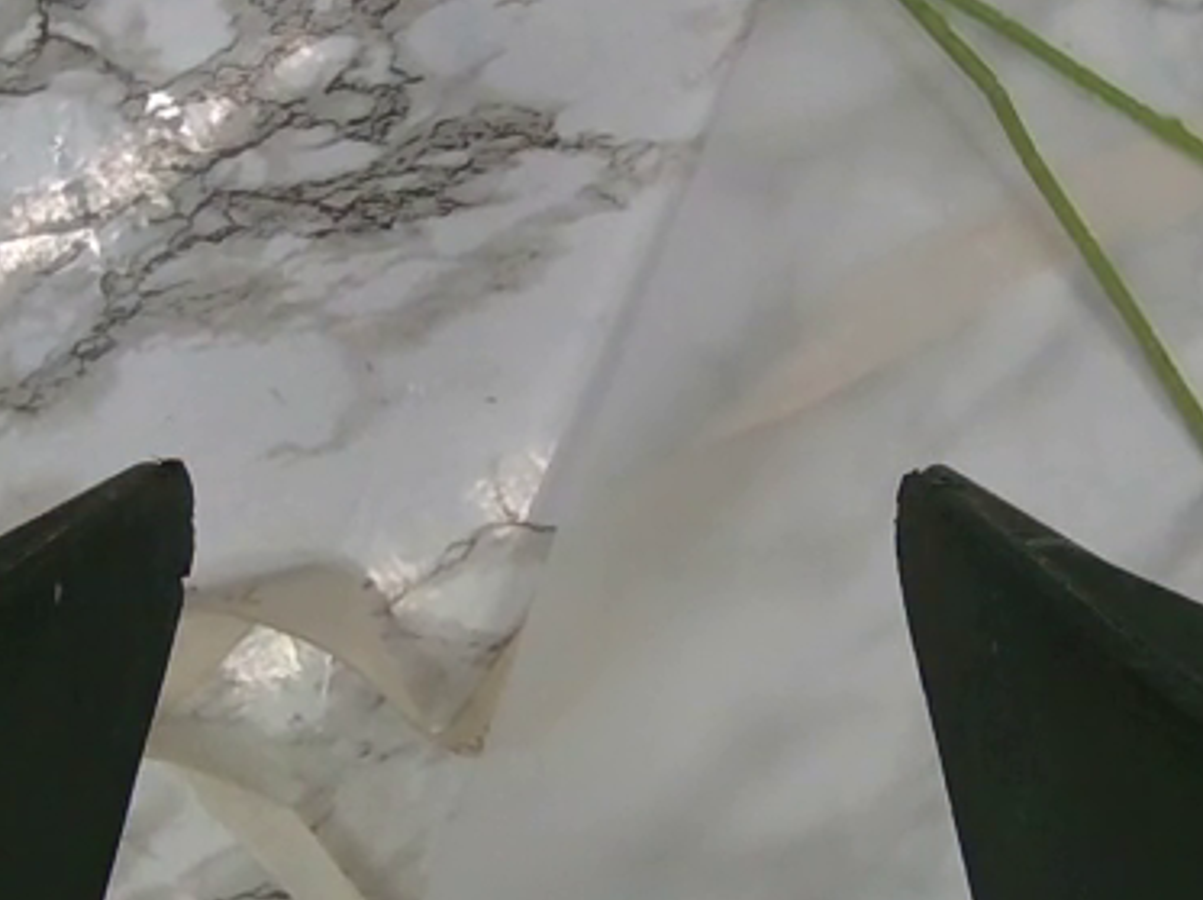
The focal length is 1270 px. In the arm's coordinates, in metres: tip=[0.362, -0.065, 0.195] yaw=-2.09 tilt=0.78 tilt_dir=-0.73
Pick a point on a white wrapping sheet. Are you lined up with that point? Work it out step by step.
White wrapping sheet: at (843, 614)
Spot straight below the gripper: (427, 332)
Error right in the picture: about 0.116 m
Error up in the picture: about -0.084 m
Picture right, in the arm's axes = (cos(yaw), sin(yaw)) = (cos(-2.09), sin(-2.09)) = (-0.496, -0.868)
Picture up, in the arm's axes = (-sin(yaw), cos(yaw)) = (0.868, -0.496)
Move = error right * picture right + error up * picture up = 0.116 * (-0.496, -0.868) + (-0.084) * (0.868, -0.496) = (-0.130, -0.059) m
New position = tip + move = (0.362, -0.065) + (-0.130, -0.059) = (0.232, -0.124) m
Distance to move = sqrt((-0.130)^2 + (-0.059)^2) = 0.143 m
Lined up (within 0.02 m)? 0.143 >= 0.02, so no
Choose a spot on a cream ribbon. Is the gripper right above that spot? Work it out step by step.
Cream ribbon: at (301, 856)
Spot straight below the gripper: (427, 332)
Error right in the picture: about -0.036 m
Error up in the picture: about -0.139 m
Picture right, in the arm's axes = (cos(yaw), sin(yaw)) = (cos(-2.09), sin(-2.09)) = (-0.496, -0.868)
Picture up, in the arm's axes = (-sin(yaw), cos(yaw)) = (0.868, -0.496)
Move = error right * picture right + error up * picture up = -0.036 * (-0.496, -0.868) + (-0.139) * (0.868, -0.496) = (-0.103, 0.100) m
New position = tip + move = (0.362, -0.065) + (-0.103, 0.100) = (0.259, 0.035) m
Distance to move = sqrt((-0.103)^2 + 0.100^2) = 0.144 m
Lined up (within 0.02 m)? 0.144 >= 0.02, so no
